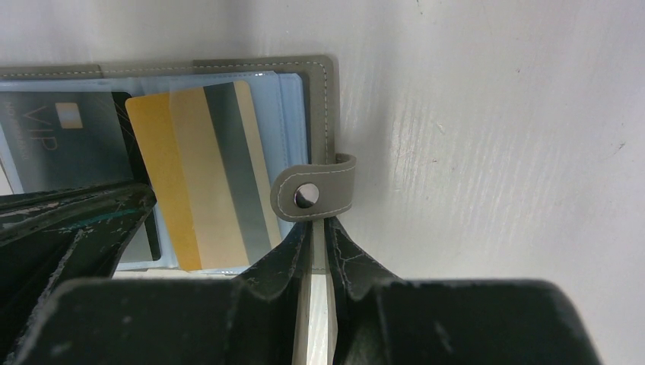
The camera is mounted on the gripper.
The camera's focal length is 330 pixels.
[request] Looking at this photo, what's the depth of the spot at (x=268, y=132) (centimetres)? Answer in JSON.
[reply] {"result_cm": 14}
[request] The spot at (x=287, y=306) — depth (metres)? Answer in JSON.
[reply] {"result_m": 0.07}
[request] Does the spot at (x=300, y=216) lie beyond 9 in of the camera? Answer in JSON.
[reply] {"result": false}
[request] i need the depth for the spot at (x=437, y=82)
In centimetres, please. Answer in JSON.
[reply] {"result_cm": 14}
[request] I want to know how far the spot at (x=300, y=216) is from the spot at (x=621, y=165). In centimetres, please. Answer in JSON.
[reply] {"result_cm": 14}
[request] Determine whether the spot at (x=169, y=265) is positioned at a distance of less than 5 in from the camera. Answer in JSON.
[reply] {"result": false}
